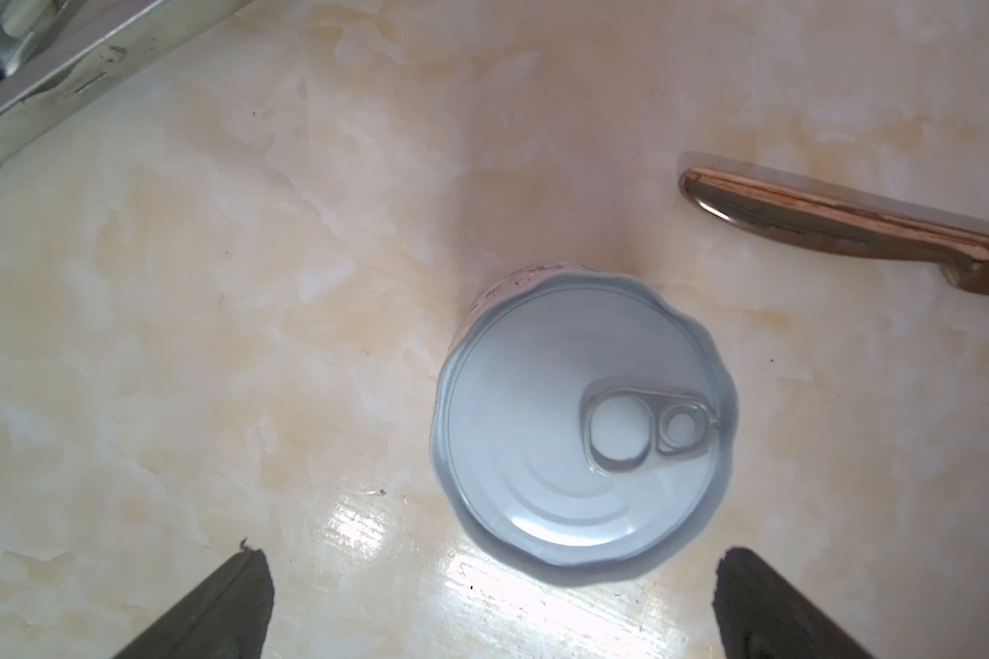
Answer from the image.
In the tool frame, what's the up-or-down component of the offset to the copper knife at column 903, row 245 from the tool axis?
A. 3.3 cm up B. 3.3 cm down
A
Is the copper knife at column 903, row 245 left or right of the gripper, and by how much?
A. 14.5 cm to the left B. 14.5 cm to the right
B
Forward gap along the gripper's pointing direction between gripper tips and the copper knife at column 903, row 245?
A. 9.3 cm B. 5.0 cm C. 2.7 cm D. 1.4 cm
A
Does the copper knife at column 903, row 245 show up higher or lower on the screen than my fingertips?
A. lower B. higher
B
